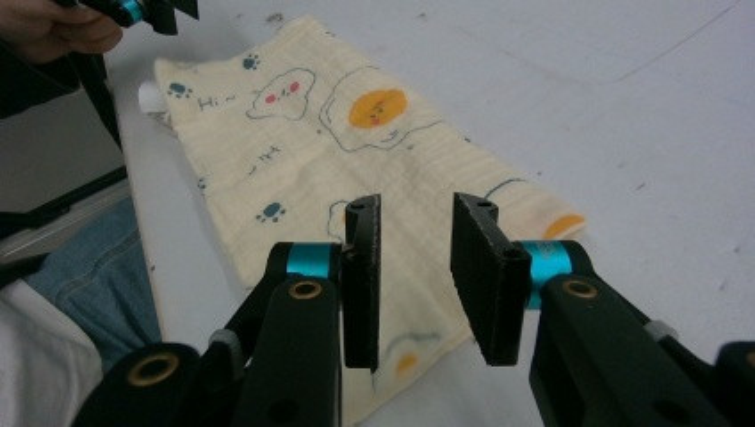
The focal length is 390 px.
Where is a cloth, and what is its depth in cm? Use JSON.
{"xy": [307, 132], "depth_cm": 25.9}
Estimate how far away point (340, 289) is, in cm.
7.6
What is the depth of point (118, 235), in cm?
35.0
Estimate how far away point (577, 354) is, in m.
0.055
